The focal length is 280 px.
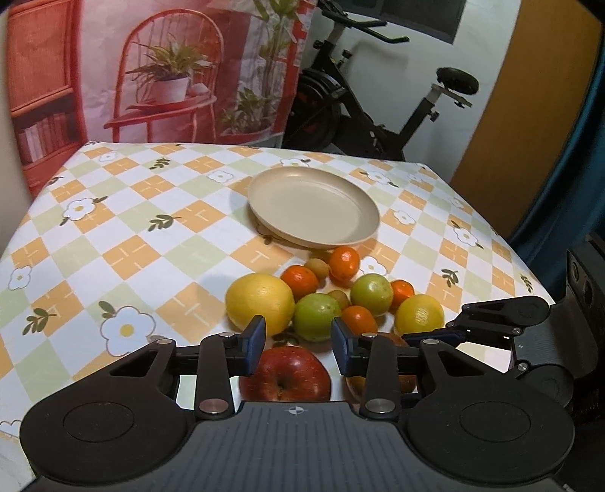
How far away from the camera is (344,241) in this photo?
375 mm

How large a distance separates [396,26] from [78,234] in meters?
1.68

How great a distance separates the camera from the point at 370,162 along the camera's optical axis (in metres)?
0.62

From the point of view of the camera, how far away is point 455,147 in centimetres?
129.6

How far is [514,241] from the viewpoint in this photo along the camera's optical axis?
82.9 cm

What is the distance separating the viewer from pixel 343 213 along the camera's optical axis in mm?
428

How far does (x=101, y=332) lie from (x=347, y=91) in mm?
1422

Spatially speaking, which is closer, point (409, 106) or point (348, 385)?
point (348, 385)

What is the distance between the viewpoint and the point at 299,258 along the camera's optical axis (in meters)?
0.34

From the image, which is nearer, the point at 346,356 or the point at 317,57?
the point at 346,356

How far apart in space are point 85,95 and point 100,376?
2.704ft

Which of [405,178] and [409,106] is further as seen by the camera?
[409,106]

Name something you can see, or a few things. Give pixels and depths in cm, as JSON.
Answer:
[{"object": "table", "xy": [132, 235], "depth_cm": 31.0}, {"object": "empty beige plate", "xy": [314, 206], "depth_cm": 42.2}, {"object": "big yellow citrus", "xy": [260, 303], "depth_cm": 22.7}, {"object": "exercise bike", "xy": [350, 102], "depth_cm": 124.4}, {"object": "bright red apple", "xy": [289, 375], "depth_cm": 17.8}]

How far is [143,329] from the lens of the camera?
232 mm

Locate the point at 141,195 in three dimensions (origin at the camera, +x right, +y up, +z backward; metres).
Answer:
(-0.231, 0.090, -0.369)

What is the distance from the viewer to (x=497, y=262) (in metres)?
0.43

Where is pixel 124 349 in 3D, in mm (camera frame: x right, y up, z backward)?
(-156, -84, -211)

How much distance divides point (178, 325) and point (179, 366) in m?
0.17
